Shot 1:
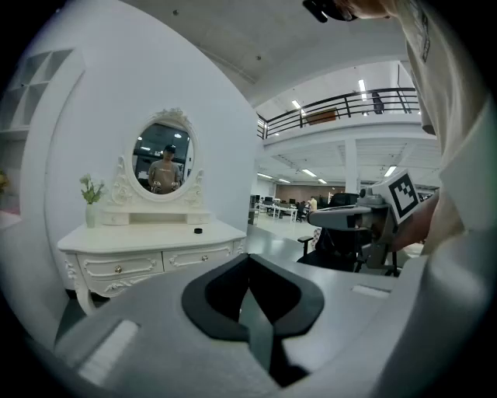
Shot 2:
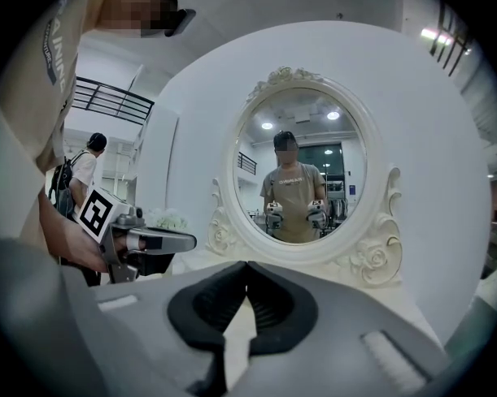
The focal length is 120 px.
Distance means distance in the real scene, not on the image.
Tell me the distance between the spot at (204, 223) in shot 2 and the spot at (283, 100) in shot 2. Roughly 0.681 m.
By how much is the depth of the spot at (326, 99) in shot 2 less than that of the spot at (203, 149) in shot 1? 0.614 m.
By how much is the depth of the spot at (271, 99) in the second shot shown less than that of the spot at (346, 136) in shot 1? 1.573 m.
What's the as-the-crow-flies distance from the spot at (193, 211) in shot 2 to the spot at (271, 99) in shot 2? Roughly 0.698 m.
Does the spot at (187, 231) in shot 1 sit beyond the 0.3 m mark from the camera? Yep.
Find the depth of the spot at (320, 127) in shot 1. Roughly 2.369 m.
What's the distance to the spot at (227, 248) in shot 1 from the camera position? Roughly 0.687 m.
